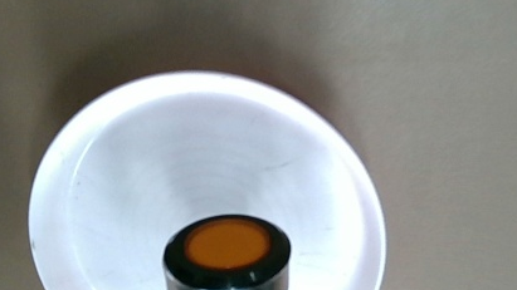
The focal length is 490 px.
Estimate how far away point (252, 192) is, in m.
0.258
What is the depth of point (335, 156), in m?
0.243
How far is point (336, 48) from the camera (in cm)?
23.3
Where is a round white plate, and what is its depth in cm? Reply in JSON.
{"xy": [172, 150], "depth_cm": 25.0}
